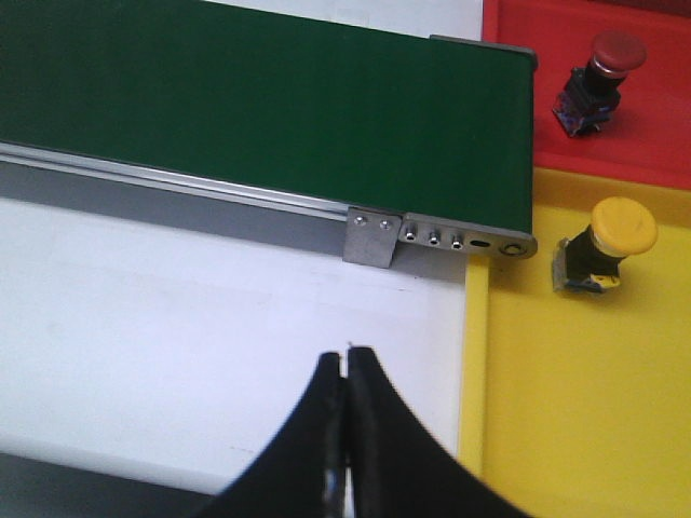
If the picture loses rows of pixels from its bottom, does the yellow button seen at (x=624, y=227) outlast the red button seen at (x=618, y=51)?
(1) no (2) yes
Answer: 1
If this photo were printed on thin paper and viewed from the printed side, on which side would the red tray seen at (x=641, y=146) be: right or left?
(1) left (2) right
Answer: 2
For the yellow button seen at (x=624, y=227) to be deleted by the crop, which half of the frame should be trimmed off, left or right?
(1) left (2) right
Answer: 2
